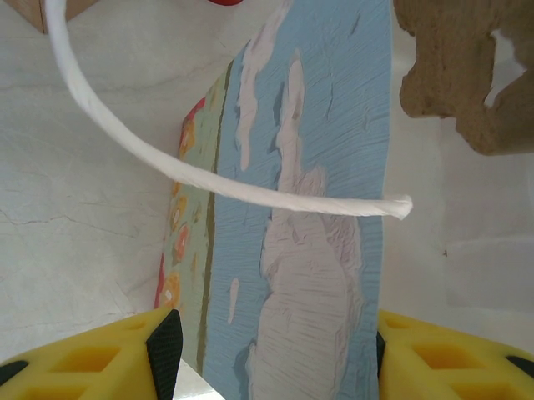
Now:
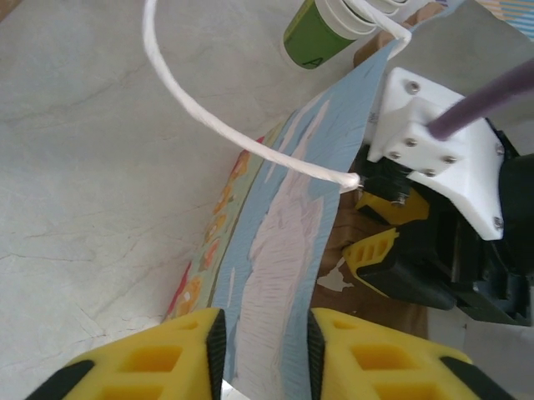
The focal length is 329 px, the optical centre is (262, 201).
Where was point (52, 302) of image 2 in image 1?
[91, 270]
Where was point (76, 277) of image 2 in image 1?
[117, 250]
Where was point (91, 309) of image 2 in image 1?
[126, 285]
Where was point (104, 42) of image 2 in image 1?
[179, 37]
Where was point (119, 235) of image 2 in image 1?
[163, 218]
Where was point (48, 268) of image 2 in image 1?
[94, 237]
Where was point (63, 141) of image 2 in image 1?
[128, 119]
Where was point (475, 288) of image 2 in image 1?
out of view
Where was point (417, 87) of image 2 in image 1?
moved
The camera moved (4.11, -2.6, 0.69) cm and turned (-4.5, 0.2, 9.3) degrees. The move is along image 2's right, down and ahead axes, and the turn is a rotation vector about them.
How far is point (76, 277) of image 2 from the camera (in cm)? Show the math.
In image 1: (117, 250)
Lens distortion: small
With the camera's turn undone = (117, 250) rotated by (4.5, -0.2, -9.3) degrees = (125, 247)
Disparity in x = 125 - 76 = 49 px
Pixels from centre = 125 - 262 = -137 px
Depth = (focal length · move right - pixels from centre · move ahead) / disparity = (329 · 4.11 - (-137) · 0.69) / 49 = (1352.19 - (-94.53)) / 49 = 1446.72 / 49 = 29.5 cm
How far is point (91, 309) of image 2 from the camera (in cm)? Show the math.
In image 1: (126, 285)
Lens distortion: small
With the camera's turn undone = (126, 285) rotated by (4.5, -0.2, -9.3) degrees = (140, 279)
Disparity in x = 140 - 91 = 49 px
Pixels from centre = 140 - 262 = -122 px
Depth = (focal length · move right - pixels from centre · move ahead) / disparity = (329 · 4.11 - (-122) · 0.69) / 49 = (1352.19 - (-84.18)) / 49 = 1436.37 / 49 = 29.3 cm
